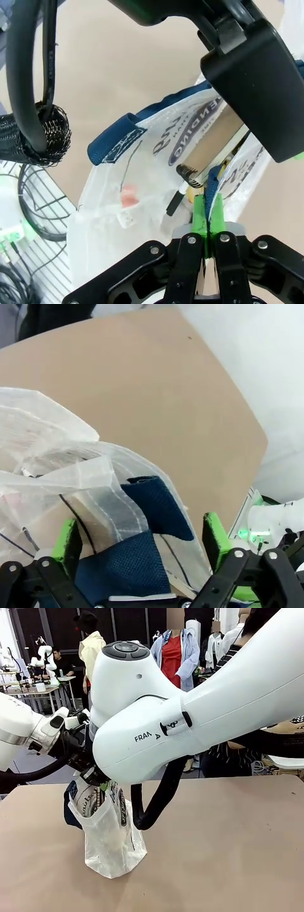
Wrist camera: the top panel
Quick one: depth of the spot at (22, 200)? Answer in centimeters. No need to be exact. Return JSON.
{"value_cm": 56}
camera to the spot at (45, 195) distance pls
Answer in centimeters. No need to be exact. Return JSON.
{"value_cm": 57}
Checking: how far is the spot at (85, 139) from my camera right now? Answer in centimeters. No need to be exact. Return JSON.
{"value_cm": 41}
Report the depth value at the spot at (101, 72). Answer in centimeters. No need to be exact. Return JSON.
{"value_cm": 43}
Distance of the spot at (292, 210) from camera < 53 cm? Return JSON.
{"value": true}
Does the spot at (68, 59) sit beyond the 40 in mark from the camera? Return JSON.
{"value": false}
